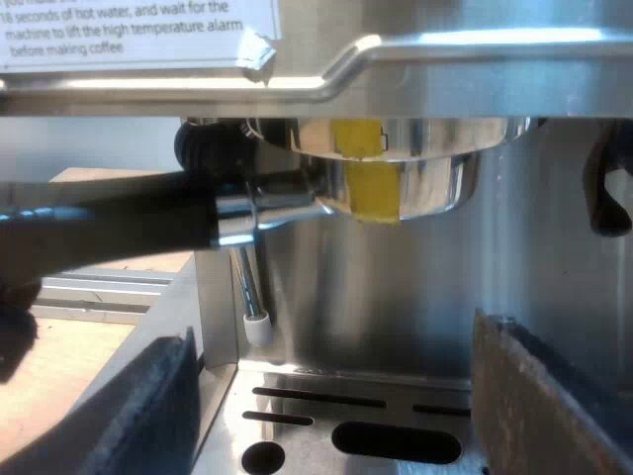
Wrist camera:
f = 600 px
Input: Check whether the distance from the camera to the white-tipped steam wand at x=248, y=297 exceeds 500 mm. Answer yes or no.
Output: No
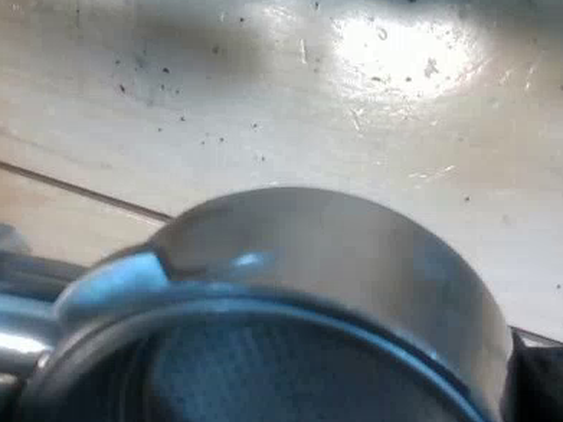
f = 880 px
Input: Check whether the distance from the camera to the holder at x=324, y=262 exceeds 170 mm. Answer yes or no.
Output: No
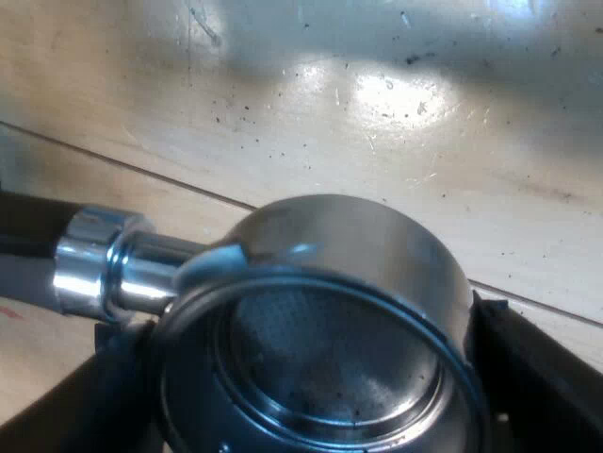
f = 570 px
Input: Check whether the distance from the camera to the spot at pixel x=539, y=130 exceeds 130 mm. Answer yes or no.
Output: Yes
